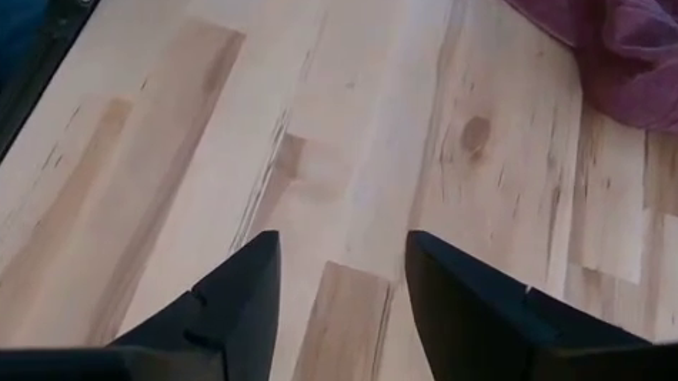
In terms of distance to the camera, between the spot at pixel <12, 42> and the spot at pixel <273, 102> the larger belongs to the spot at pixel <12, 42>.
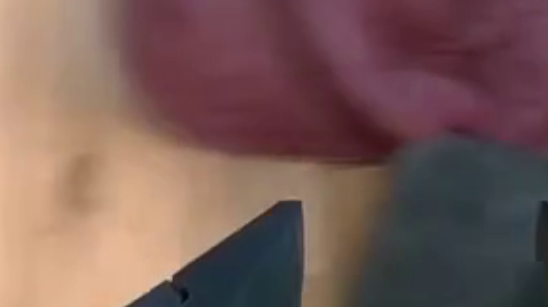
In terms of distance to the camera, between the spot at pixel <236, 275> and the spot at pixel <164, 108> the larger belongs to the spot at pixel <164, 108>.
